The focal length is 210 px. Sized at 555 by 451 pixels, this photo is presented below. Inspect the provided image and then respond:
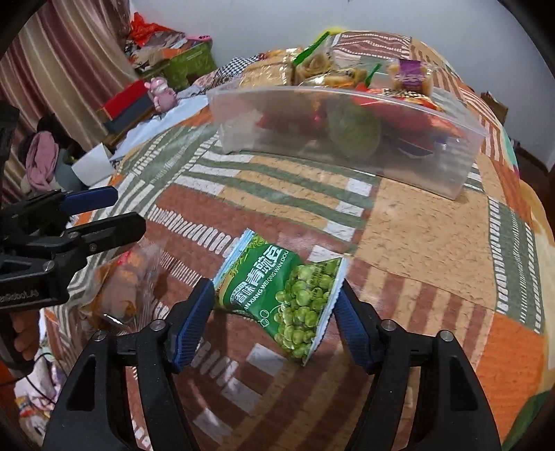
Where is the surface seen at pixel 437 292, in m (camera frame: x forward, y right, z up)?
(0.101, 0.105, -0.039)

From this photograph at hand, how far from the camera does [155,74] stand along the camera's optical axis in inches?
43.49

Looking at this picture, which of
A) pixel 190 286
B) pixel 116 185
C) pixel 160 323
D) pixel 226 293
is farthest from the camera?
pixel 116 185

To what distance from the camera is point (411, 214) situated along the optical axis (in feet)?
0.467

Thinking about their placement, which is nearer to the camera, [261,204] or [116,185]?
[261,204]

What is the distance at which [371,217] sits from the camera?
148mm

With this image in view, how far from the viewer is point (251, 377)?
0.310 feet

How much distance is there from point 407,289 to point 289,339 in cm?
7.7

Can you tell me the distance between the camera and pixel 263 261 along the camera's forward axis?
121 mm

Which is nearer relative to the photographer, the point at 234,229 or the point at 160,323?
the point at 160,323

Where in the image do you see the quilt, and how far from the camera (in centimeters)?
[416,236], 13.1 centimeters

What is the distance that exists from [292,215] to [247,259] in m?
0.054

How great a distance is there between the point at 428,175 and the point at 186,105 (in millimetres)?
903

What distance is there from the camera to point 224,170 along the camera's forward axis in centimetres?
21.5

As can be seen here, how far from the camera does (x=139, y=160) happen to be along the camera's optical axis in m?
0.299

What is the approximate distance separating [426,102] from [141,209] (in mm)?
300

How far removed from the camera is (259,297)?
10.9cm

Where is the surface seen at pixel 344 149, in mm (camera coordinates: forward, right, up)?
(170, 63, 71)
